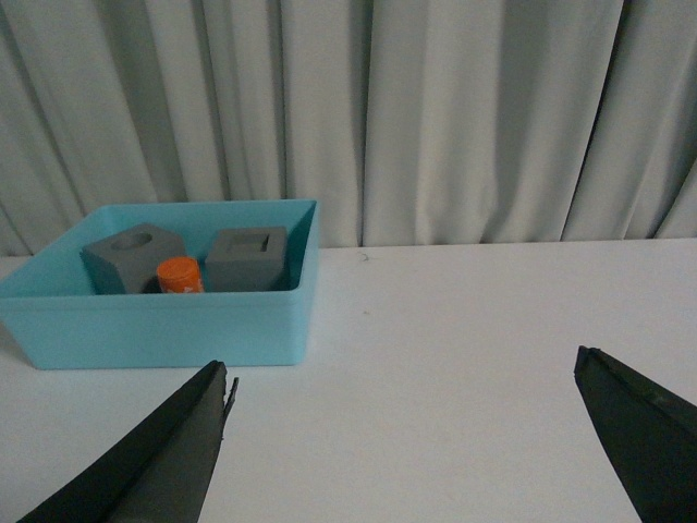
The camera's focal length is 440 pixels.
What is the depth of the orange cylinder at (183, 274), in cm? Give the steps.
Physical size ≈ 4.6 cm
Edges: (157, 274), (200, 274)
Apparent size = 200 - 157 = 43 px
Depth = focal length · physical size / apparent size = 440 · 4.6 / 43 = 47.1 cm
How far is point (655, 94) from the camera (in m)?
0.562
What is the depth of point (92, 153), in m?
0.598
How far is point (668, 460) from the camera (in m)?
0.075
